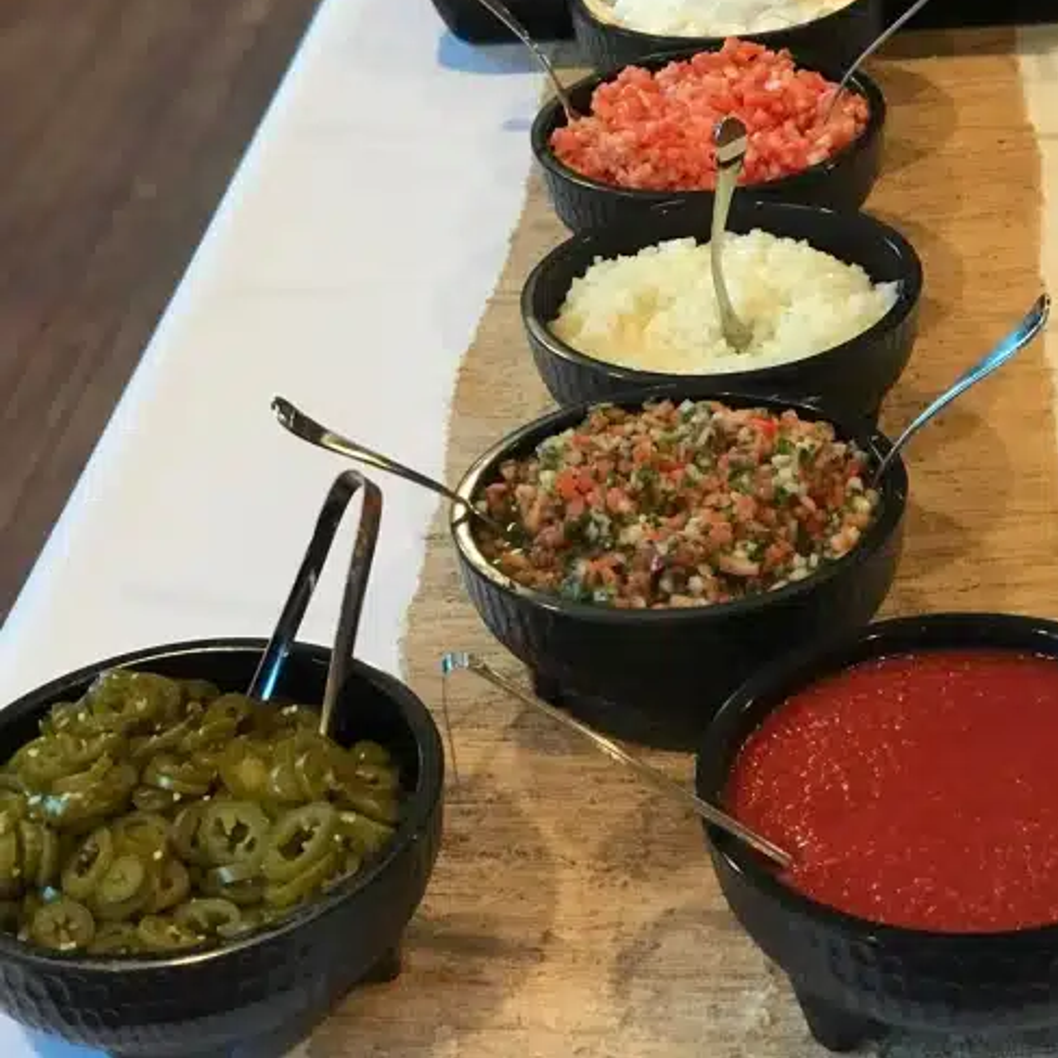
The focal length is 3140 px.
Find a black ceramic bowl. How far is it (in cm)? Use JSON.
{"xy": [675, 642], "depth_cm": 180.7}
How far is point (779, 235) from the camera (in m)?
2.124
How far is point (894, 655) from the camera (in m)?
1.779
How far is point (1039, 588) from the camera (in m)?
1.959
